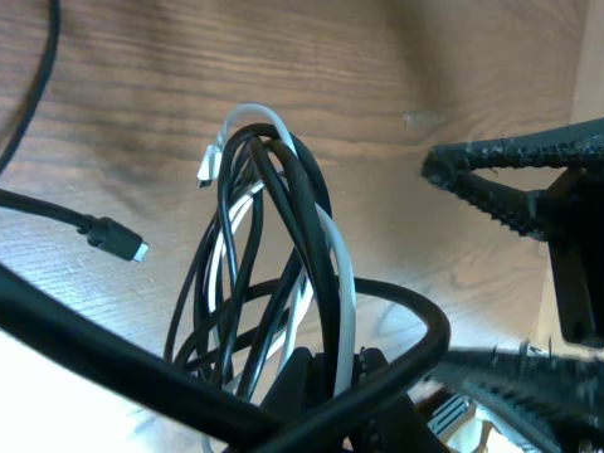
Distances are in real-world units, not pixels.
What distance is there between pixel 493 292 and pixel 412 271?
0.277 meters

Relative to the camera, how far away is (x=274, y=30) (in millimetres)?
332

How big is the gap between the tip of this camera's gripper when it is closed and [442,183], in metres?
0.100

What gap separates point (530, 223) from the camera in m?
0.175

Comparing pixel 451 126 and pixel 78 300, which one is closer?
pixel 78 300

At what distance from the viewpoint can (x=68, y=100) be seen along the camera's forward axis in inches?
10.10

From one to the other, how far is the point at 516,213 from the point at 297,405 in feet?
0.482

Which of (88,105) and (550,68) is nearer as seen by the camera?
(88,105)

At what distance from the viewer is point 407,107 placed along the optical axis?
0.454m

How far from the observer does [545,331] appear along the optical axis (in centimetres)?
89.6

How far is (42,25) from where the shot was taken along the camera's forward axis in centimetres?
24.2

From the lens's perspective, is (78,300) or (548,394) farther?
(78,300)

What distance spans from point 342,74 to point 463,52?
21.9 cm

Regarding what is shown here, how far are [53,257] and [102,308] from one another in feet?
0.159

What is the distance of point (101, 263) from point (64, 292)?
27mm

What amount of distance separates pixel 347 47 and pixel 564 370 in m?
0.353

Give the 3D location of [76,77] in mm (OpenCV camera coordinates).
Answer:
(-135, -90, 257)

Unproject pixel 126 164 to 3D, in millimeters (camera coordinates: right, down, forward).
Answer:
(-116, -42, 285)

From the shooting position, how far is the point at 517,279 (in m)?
0.773

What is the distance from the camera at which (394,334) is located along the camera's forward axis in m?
0.532

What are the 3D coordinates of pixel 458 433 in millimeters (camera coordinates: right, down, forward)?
(260, 343, 651)

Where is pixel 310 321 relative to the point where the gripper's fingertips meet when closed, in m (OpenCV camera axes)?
(0.001, 0.065, 0.331)

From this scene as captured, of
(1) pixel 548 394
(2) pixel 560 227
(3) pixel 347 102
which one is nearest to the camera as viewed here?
(1) pixel 548 394

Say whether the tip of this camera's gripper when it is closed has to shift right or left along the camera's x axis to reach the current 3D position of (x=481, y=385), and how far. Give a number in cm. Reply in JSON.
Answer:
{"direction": "right", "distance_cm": 4.1}

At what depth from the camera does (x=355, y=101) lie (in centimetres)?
40.3

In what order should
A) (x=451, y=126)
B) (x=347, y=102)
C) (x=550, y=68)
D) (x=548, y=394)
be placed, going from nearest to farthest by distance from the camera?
1. (x=548, y=394)
2. (x=347, y=102)
3. (x=451, y=126)
4. (x=550, y=68)

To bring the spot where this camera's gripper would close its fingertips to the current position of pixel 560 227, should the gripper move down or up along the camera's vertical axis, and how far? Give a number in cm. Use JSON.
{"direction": "up", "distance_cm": 3.4}
